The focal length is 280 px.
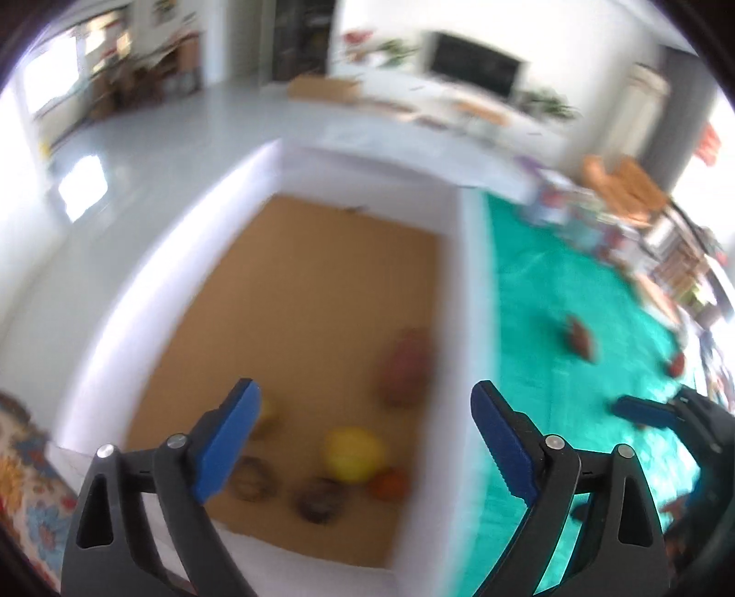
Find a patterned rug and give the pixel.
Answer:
(23, 482)

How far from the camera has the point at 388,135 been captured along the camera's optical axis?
72.21 inches

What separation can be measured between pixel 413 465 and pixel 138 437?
26.8 cm

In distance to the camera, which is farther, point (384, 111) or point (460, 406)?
point (384, 111)

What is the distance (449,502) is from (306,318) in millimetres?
224

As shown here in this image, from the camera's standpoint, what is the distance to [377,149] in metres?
1.67

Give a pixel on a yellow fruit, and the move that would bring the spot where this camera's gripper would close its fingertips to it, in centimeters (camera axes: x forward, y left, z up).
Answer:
(354, 455), offset (7.0, 0.7, -8.4)

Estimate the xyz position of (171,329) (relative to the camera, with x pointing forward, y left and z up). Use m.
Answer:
(0.257, 0.210, -0.028)

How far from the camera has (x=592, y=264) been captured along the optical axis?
474 millimetres

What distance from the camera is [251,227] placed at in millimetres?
360

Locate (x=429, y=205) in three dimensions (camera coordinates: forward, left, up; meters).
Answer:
(0.371, -0.091, 0.137)

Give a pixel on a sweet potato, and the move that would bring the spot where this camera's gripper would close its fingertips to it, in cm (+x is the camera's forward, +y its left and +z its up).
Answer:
(404, 368), offset (12.1, -3.7, -2.3)

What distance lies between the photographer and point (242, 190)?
0.32m

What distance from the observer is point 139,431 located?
19.2cm

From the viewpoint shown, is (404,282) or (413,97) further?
(413,97)

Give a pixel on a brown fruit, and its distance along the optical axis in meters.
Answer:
(581,338), 0.313 meters

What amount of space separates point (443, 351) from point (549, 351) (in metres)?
0.19

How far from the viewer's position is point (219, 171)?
135.6 centimetres

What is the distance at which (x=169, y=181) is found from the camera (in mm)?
1279

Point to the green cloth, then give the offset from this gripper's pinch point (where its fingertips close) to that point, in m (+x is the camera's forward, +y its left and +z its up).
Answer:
[551, 413], offset (0.143, -0.231, -0.100)

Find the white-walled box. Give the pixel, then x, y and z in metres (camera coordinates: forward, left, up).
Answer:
(469,285), at (0.233, -0.091, 0.016)

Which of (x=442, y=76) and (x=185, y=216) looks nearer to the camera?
(x=185, y=216)

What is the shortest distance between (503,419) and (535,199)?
532 mm
